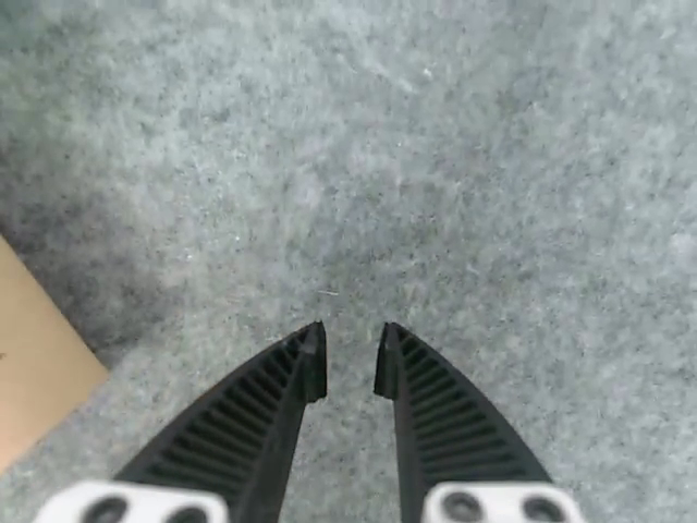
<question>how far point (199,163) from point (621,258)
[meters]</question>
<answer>~0.132 metres</answer>
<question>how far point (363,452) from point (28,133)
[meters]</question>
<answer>~0.136 metres</answer>
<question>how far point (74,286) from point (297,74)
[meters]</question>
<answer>~0.091 metres</answer>
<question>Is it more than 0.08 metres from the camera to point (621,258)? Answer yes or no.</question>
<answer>yes</answer>
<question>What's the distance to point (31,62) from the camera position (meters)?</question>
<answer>~0.144 metres</answer>
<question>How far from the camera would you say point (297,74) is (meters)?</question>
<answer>~0.148 metres</answer>
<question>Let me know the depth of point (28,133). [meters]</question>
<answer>~0.144 metres</answer>
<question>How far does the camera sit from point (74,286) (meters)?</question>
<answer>~0.146 metres</answer>
